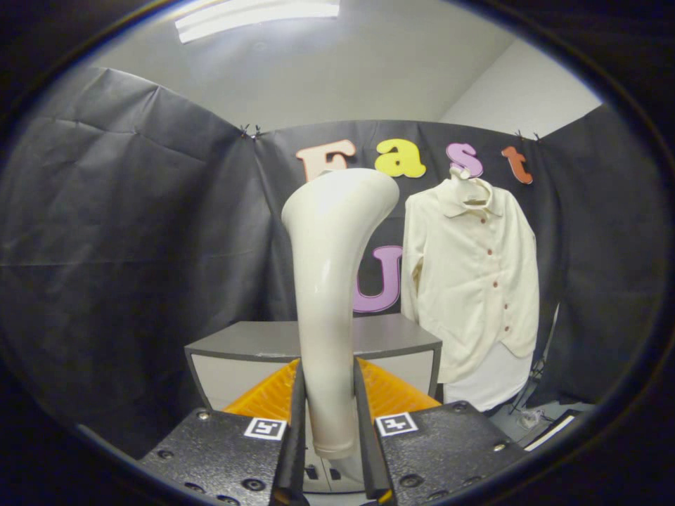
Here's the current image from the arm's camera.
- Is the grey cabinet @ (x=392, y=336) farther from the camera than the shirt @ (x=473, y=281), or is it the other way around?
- The shirt.
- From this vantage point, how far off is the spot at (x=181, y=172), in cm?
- I'd say 53.3 centimeters.
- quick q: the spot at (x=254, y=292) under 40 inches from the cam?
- Yes.
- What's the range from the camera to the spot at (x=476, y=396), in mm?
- 422 millimeters, roughly.
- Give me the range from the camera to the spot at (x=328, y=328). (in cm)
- 12.3 centimeters, roughly.
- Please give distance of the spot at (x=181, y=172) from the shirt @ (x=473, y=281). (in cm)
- approx 88.6 centimeters
